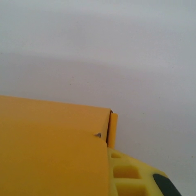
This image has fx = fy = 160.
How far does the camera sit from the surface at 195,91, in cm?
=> Around 18.9cm.
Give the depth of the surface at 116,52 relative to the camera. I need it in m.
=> It's about 0.218m away.
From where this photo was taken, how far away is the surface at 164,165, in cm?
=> Its depth is about 16.0cm.
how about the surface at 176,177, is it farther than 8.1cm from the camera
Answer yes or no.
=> Yes
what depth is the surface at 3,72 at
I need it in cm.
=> Its depth is about 21.6cm.
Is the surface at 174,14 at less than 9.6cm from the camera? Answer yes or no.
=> No
